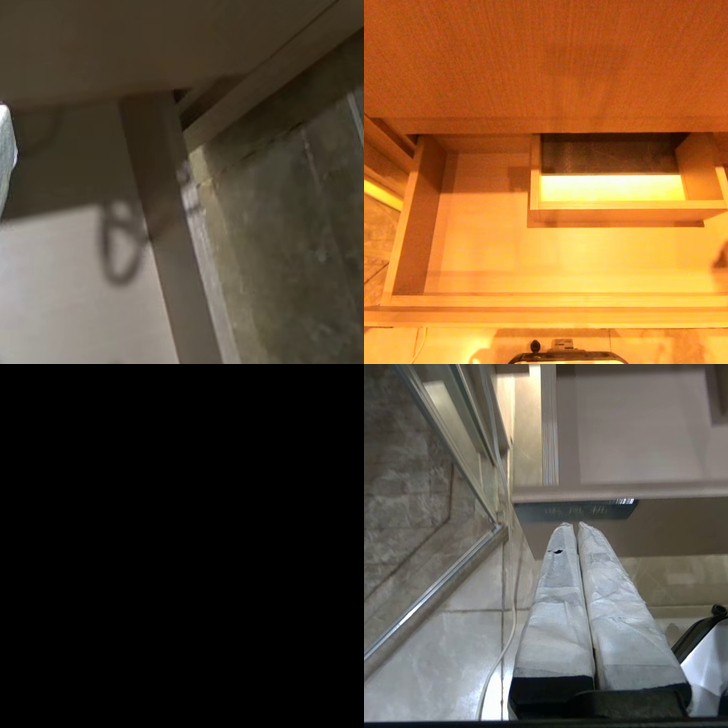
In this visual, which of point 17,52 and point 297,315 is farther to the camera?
point 297,315

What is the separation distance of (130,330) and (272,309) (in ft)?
0.560

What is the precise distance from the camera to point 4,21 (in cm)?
35.7

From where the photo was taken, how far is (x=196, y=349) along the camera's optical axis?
68.5 cm

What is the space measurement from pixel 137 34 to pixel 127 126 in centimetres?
34.4

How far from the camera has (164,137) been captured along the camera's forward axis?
0.681 metres

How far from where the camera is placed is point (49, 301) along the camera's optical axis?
70.0 centimetres

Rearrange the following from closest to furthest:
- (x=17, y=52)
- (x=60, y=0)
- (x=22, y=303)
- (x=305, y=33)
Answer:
(x=60, y=0) → (x=17, y=52) → (x=305, y=33) → (x=22, y=303)

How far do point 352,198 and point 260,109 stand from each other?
17.0 centimetres

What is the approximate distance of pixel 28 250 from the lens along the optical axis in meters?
0.705

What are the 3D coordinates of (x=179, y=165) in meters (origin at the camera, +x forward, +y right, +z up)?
(0.667, -0.002, 0.018)

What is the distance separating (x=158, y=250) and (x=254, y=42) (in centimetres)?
31.5

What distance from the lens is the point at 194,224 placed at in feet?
2.155

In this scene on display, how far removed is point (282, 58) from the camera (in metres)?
0.547

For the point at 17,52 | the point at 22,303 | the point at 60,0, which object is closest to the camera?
the point at 60,0

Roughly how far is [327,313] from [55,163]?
1.115 feet

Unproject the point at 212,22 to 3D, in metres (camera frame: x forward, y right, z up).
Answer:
(0.429, 0.021, 0.107)

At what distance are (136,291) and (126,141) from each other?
0.176m

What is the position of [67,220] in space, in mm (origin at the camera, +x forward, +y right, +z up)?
(728, -127, -42)

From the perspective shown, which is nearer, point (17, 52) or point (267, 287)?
point (17, 52)

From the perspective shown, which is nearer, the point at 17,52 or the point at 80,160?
the point at 17,52

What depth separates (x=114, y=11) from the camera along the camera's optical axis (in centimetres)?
37.6

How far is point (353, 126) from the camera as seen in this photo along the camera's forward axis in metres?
0.569
